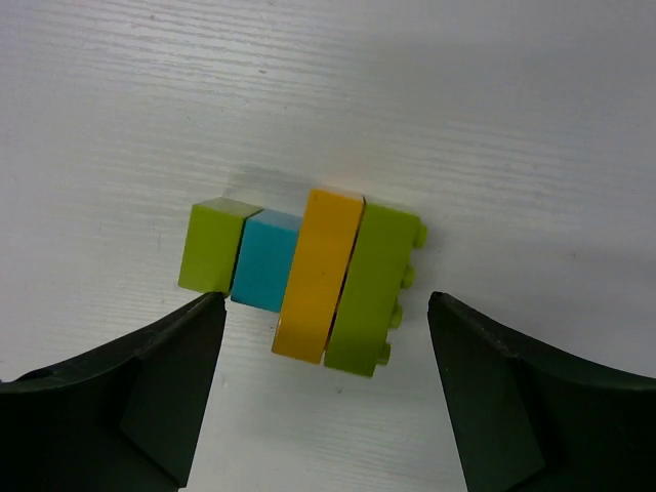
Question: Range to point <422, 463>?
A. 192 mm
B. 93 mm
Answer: A

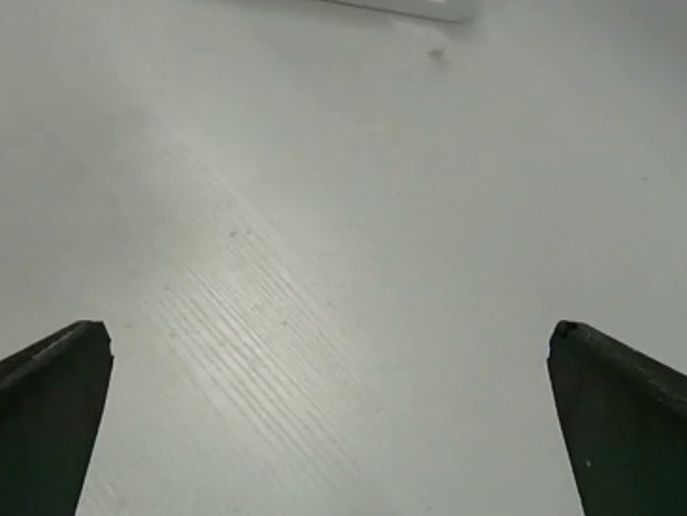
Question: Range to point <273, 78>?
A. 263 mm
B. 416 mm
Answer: B

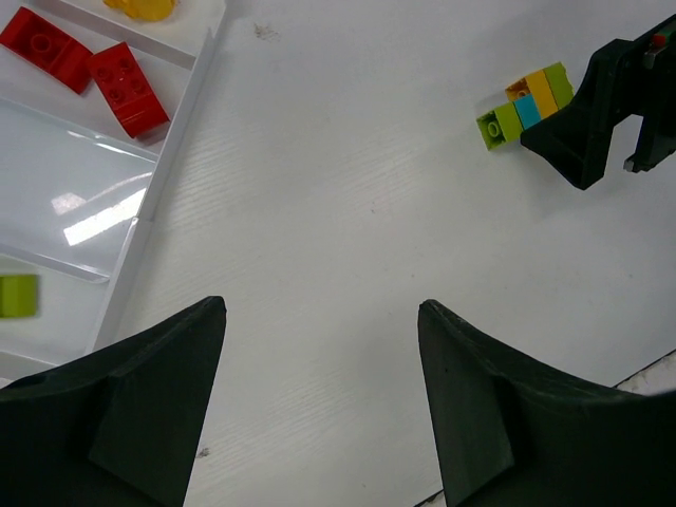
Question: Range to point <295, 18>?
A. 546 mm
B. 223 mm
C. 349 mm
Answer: C

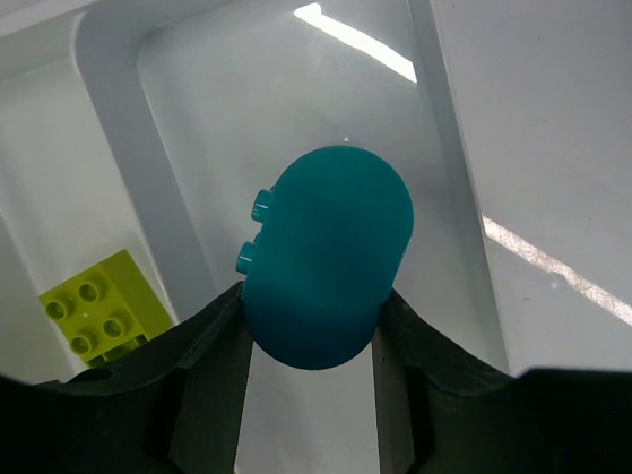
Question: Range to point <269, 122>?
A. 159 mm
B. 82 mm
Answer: A

